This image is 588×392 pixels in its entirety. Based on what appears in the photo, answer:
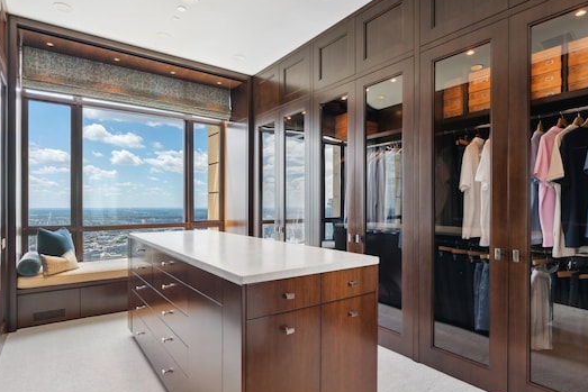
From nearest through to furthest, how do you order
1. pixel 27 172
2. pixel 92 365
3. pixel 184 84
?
pixel 92 365 < pixel 27 172 < pixel 184 84

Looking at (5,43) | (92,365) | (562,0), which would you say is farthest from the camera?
(5,43)

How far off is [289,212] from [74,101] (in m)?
3.00

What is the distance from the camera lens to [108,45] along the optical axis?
3925mm

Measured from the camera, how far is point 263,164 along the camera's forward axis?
4.89 m

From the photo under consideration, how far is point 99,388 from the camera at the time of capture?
7.52 ft

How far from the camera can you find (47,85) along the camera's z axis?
3835 millimetres

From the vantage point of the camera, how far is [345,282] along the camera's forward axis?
70.1 inches

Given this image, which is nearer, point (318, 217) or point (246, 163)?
point (318, 217)

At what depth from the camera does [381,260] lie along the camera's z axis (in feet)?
10.6

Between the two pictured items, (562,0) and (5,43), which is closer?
(562,0)

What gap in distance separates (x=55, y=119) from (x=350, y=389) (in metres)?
4.44

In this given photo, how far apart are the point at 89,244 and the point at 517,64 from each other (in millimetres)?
4762

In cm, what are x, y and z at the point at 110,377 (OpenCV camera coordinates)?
(-131, 131, 244)

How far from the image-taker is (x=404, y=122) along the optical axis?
301cm

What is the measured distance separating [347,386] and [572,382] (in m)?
1.36

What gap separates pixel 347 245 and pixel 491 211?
1.38 meters

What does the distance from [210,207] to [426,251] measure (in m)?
3.60

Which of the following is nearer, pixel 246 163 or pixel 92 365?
pixel 92 365

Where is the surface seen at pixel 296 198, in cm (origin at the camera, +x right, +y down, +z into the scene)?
(2, 3, 423)

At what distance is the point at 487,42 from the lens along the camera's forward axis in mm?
2494

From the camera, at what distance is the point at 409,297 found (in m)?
2.90

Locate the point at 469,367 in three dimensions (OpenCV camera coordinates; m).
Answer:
(1.21, 1.19, 2.50)
